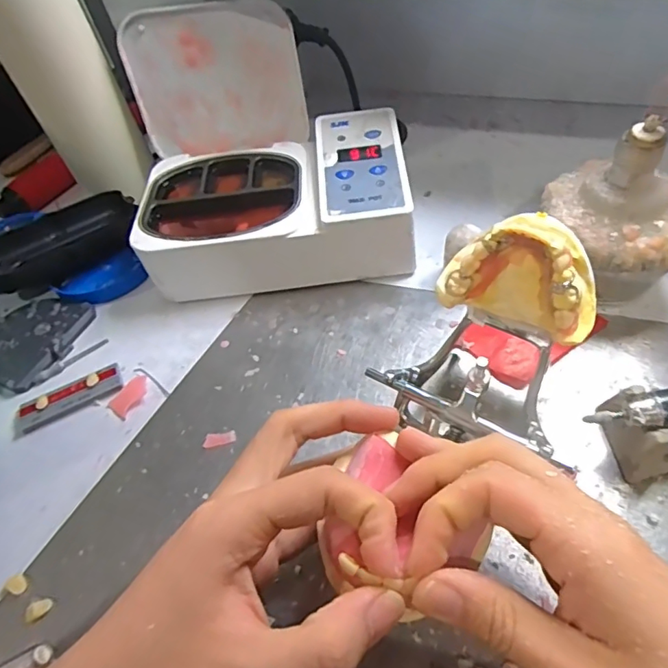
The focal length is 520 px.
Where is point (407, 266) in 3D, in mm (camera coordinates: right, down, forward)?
(52, -48, 363)

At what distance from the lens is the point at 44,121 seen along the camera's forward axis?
41.6cm

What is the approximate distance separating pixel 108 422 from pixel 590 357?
0.296 metres

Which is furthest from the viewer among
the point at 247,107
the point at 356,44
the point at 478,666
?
the point at 356,44

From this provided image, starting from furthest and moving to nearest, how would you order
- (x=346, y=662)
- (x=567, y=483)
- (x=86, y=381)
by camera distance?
(x=86, y=381), (x=567, y=483), (x=346, y=662)

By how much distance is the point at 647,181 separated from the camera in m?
0.281

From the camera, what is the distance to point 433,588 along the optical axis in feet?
0.601

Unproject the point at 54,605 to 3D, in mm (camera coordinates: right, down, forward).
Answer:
(-132, 129, 271)

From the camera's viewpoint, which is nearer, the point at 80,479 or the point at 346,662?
the point at 346,662

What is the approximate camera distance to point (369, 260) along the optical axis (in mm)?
359

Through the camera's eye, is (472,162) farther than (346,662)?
Yes

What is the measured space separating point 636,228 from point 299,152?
0.241 metres

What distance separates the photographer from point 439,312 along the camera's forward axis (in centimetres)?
34.9

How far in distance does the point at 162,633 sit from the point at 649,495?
225 mm

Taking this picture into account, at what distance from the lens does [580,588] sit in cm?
16.4

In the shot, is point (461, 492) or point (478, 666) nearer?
point (461, 492)

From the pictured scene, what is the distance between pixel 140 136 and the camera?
43.8 centimetres

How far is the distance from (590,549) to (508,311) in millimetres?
130

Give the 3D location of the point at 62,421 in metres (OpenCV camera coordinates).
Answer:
(-0.164, 0.052, 0.338)

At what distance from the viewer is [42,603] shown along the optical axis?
0.269 metres

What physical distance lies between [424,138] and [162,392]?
1.063ft

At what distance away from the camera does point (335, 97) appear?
1.765ft

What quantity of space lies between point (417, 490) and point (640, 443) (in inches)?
4.94
